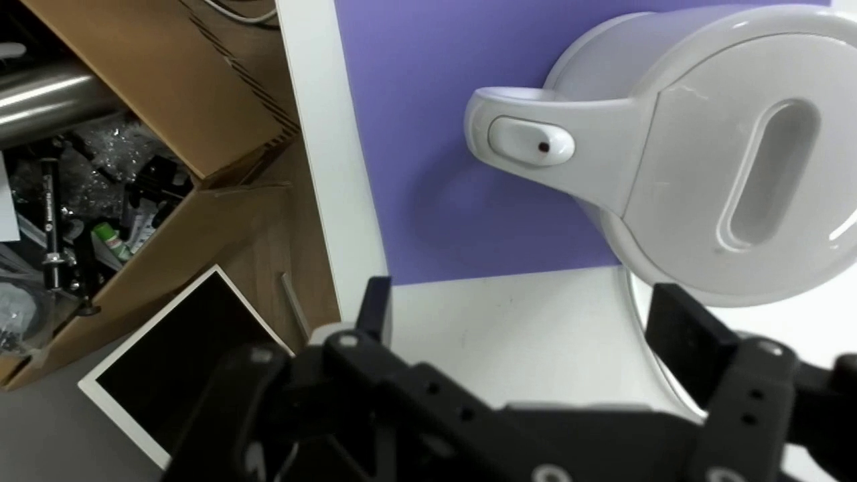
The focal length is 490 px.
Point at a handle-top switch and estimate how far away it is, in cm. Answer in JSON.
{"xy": [525, 139], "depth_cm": 20.3}
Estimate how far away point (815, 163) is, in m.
0.186
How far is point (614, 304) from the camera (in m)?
0.418
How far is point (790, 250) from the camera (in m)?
0.200
